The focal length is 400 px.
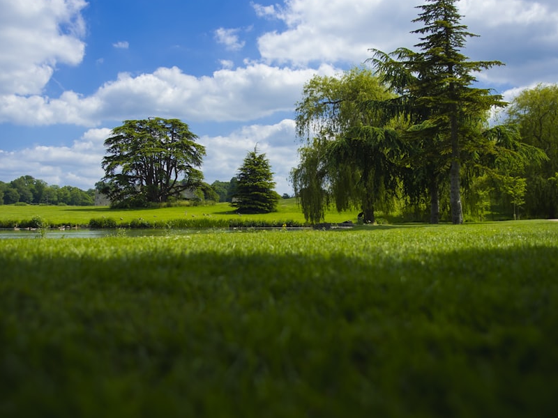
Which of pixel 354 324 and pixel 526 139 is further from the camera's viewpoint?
pixel 526 139

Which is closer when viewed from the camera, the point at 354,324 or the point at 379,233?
the point at 354,324

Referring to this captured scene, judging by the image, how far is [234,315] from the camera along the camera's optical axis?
2.62 metres

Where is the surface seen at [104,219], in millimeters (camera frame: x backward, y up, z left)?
(-35468, -967, 15694)

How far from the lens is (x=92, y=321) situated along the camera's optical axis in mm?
2530

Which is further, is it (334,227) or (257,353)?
(334,227)

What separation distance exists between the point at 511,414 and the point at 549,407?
0.19 m

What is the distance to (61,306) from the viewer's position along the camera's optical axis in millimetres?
2760

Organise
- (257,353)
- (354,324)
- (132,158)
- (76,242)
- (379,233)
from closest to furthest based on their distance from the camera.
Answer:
1. (257,353)
2. (354,324)
3. (76,242)
4. (379,233)
5. (132,158)

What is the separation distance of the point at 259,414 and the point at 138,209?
56533 millimetres

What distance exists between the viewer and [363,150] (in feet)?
75.4

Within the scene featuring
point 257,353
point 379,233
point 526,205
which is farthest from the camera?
point 526,205

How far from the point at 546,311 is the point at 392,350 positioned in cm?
142

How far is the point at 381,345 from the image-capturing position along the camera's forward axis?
2145mm

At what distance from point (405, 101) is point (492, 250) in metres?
19.0

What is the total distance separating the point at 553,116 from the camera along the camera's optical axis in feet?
116

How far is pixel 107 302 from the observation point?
2.91m

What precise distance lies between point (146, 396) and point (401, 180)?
81.7ft

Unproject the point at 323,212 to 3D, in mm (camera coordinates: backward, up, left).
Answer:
(-27042, -252, -2970)

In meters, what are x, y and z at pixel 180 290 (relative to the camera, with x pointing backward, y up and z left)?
(-3.37, -0.69, 0.84)

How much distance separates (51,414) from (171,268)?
299 cm

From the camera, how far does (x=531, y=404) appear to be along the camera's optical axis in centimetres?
157

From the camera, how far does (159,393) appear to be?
1.57 metres
